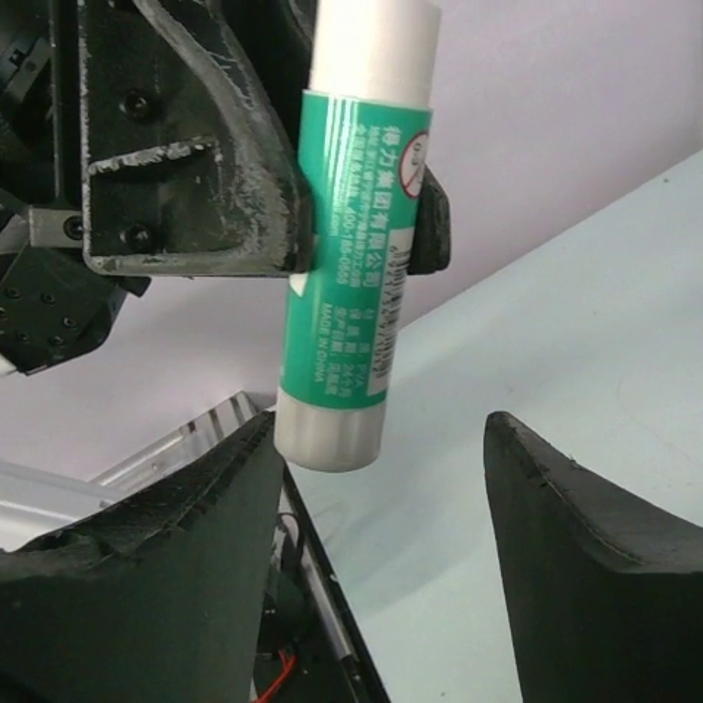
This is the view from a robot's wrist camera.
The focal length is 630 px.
i need the depth for the glue stick
Answer in inches.
Answer: 3.3
whats the distance to the green label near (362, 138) from the gripper fingers
Answer in inches.
Answer: 3.1
Are the gripper and the glue stick aligned to within 2 inches?
Answer: No
